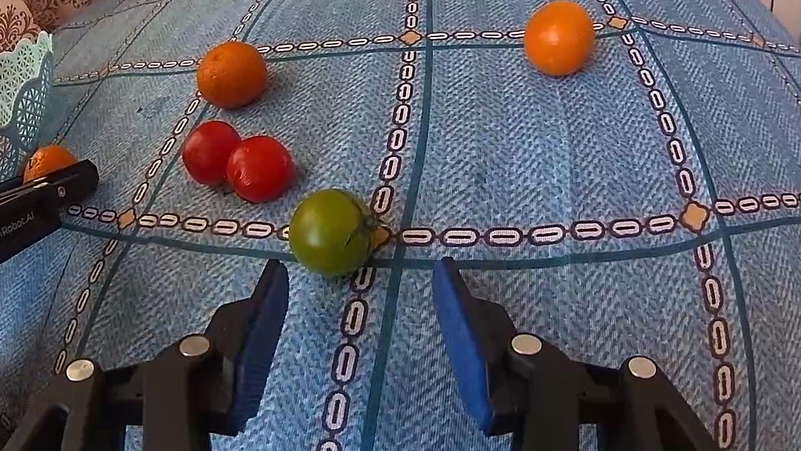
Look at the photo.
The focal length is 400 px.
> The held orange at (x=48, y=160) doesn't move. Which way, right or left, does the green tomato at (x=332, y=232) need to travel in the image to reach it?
left
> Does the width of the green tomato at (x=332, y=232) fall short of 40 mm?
Yes
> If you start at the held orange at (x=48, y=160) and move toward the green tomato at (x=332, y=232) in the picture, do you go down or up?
down
